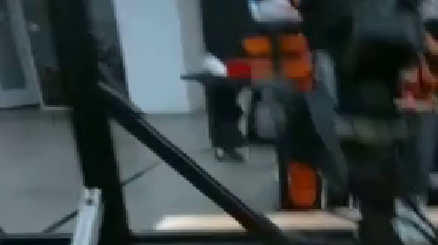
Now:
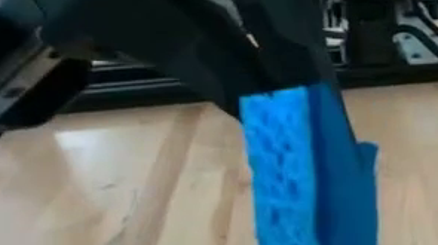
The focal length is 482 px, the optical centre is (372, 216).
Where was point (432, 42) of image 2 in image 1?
[422, 228]
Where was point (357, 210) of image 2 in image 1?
moved
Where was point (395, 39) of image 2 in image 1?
[395, 225]
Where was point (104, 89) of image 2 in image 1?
out of view
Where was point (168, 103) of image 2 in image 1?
out of view
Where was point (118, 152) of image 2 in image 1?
out of view
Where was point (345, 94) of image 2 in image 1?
out of view
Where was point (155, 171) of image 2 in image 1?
out of view
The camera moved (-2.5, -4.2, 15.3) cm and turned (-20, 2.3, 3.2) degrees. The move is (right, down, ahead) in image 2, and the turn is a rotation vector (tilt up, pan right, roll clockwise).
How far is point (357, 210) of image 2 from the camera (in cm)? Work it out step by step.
Match in image 1: it moved, so can't triangulate
Estimated depth ≈ 9.6 cm
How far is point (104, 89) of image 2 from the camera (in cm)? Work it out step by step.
Match in image 1: out of view, so can't triangulate
Estimated depth ≈ 47.5 cm
